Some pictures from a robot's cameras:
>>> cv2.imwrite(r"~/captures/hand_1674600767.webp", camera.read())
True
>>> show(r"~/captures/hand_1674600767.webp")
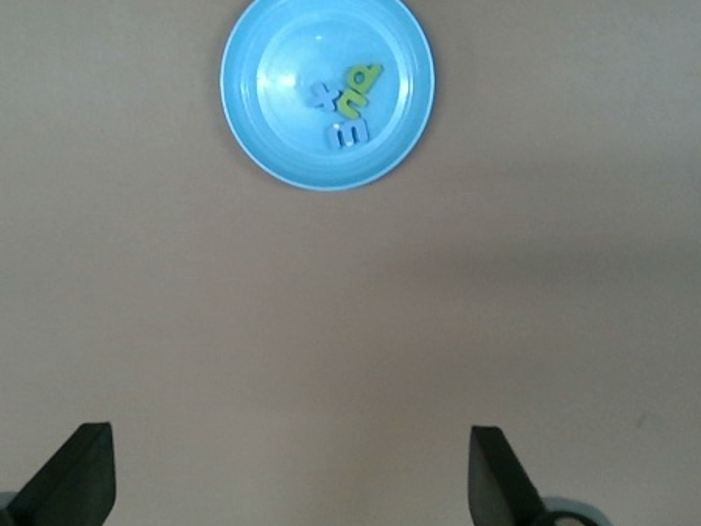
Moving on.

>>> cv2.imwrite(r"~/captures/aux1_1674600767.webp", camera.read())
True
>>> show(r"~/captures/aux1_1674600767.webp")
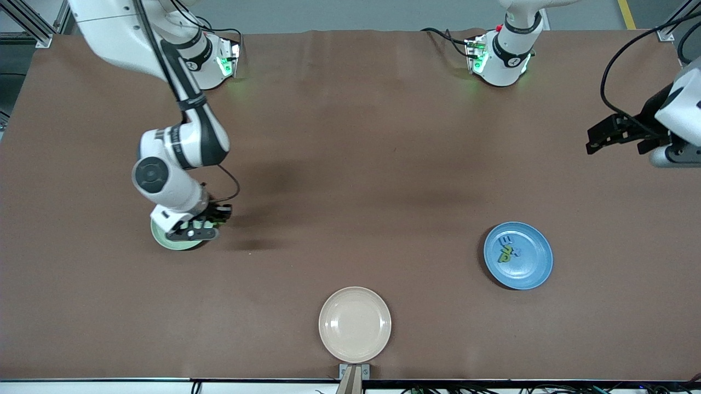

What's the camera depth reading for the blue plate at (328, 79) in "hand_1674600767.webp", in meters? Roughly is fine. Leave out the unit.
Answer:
0.57
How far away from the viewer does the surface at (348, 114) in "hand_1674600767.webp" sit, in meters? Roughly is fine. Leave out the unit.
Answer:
0.58
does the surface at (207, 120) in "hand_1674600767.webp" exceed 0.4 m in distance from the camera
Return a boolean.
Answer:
True
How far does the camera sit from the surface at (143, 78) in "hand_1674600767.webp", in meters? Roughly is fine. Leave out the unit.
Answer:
0.57
